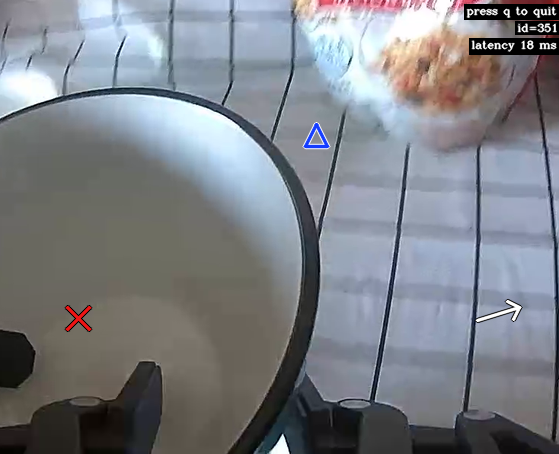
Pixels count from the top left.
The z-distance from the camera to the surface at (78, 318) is 16.1 centimetres.
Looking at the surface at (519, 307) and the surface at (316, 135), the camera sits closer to the surface at (519, 307).
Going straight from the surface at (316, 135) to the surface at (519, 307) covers 18.4 centimetres.
